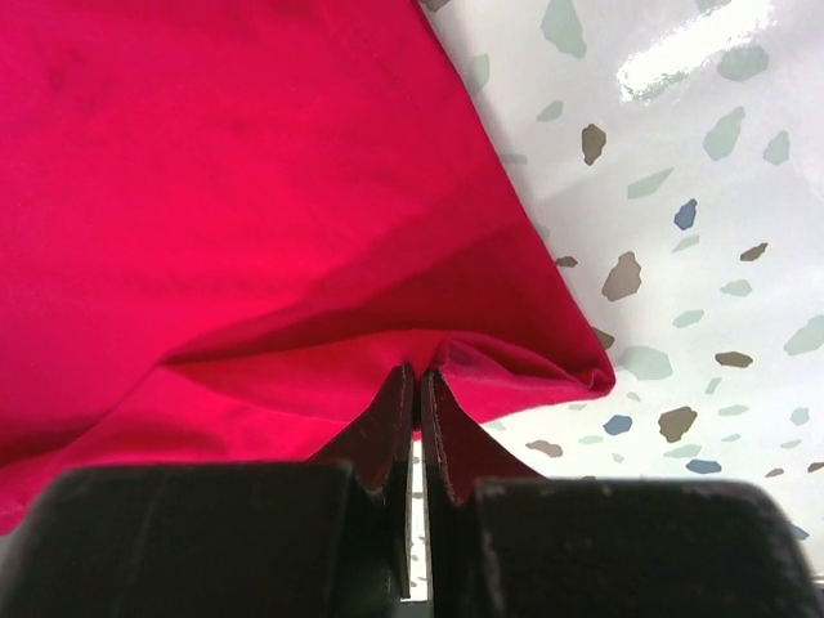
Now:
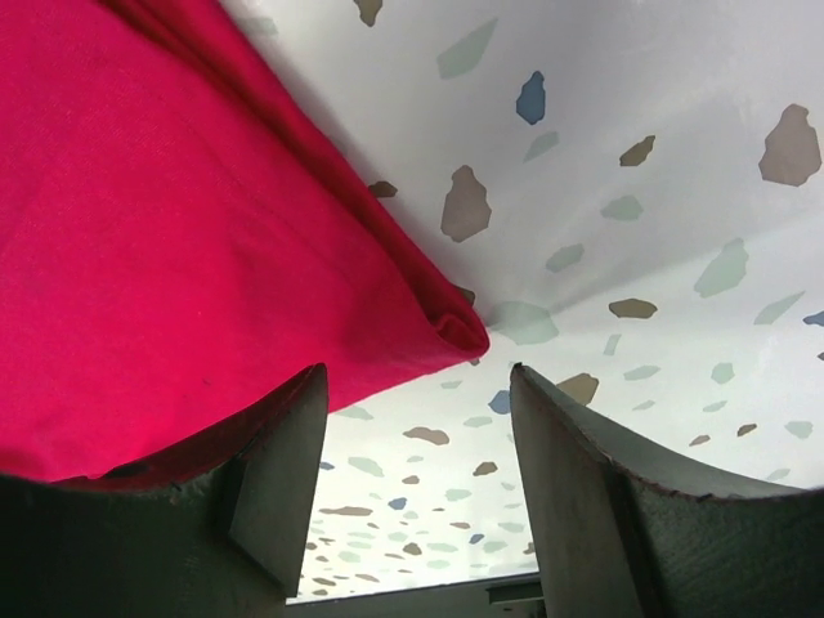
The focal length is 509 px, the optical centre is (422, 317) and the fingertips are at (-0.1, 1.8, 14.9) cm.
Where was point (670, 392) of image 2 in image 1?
[754, 428]
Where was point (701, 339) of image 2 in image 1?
[785, 387]
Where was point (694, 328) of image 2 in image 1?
[780, 379]
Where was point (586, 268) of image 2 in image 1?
[703, 327]
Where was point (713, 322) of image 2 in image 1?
[796, 375]
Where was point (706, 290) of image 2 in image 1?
[793, 350]
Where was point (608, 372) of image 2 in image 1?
[706, 408]
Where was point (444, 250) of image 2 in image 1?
[600, 306]
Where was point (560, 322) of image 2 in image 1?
[675, 365]
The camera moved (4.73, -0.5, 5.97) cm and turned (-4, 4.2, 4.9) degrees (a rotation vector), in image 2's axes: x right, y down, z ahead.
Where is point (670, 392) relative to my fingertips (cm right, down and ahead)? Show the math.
Match in image 1: (754, 428)
Lens distortion: small, but the point shifts too little to triangulate reliably
Estimated depth ≈ 17.8 cm
Right of the camera = (x - centre x) × depth / focal length = (670 - 422) × 17.8 / 509 = 8.7 cm
Down from the camera = (y - centre y) × depth / focal length = (392 - 317) × 17.8 / 509 = 2.6 cm
Offset = (right, down, depth) - fingertips = (8.7, 2.6, 17.8) - (-0.1, 1.8, 14.9) = (8.8, 0.8, 2.9) cm
If I closed now, would that point be between the fingertips? no
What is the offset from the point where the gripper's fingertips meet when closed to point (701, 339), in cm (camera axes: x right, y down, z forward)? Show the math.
Match in image 1: (785, 387)
Lens distortion: small, but the point shifts too little to triangulate reliably
Estimated depth ≈ 15.7 cm
Right of the camera = (x - centre x) × depth / focal length = (701 - 422) × 15.7 / 509 = 8.6 cm
Down from the camera = (y - centre y) × depth / focal length = (339 - 317) × 15.7 / 509 = 0.7 cm
Offset = (right, down, depth) - fingertips = (8.6, 0.7, 15.7) - (-0.1, 1.8, 14.9) = (8.7, -1.1, 0.8) cm
If I closed now, would that point be between the fingertips? no
